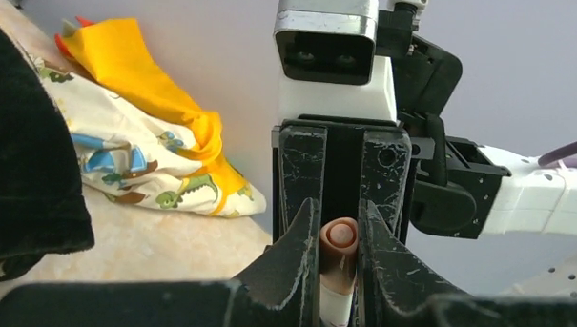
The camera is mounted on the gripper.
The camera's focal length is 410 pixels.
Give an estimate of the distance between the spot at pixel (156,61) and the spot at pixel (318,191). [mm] Approximately 612 millimetres.
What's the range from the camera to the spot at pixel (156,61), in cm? Approximately 72.2 centimetres.
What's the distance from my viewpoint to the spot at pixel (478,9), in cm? Approximately 57.0 centimetres.
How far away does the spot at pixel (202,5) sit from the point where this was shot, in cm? Approximately 68.2 centimetres.
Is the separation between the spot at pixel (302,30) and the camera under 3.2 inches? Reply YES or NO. NO.
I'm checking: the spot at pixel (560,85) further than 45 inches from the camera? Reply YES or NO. NO.
